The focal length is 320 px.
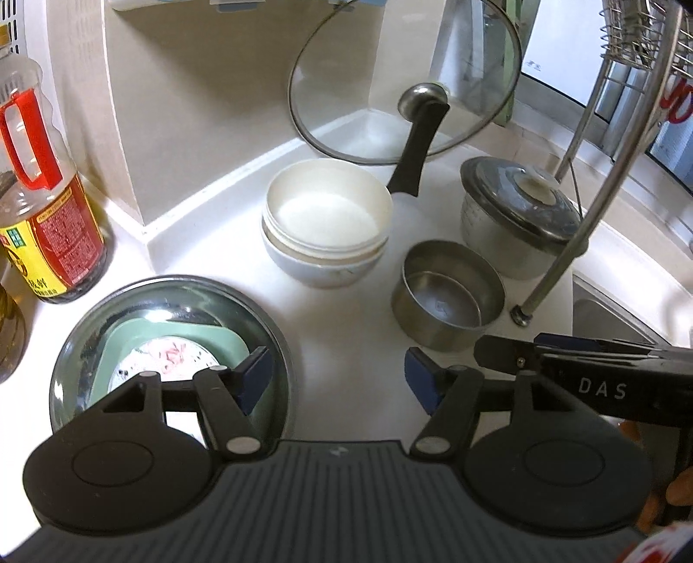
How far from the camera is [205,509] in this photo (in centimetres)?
4.0

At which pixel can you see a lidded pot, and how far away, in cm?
[519,217], 31.5 cm

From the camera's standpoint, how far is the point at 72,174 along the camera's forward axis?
0.228 meters

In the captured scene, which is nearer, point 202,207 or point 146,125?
point 146,125

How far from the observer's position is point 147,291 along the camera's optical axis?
0.875 feet

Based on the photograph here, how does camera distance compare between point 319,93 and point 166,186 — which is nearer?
point 166,186

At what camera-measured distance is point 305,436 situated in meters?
0.237

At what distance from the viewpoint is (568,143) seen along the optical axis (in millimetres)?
483

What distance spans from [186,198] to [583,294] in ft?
1.951

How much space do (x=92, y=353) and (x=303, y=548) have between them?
0.962ft

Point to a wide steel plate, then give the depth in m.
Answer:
[209,305], 0.272 m

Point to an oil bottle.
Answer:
(43, 207)

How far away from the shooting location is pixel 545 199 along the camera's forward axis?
1.146 ft

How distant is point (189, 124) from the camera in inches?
10.59

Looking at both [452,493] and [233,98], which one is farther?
[233,98]

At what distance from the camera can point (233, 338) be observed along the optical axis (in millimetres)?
263

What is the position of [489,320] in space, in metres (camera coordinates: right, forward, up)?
(0.160, 0.313, -0.049)

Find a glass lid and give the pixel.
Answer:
(402,78)

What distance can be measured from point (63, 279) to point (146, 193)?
0.134m

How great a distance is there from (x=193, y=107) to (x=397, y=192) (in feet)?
1.055

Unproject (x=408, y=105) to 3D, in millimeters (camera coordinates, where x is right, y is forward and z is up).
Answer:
(91, 367, 215)
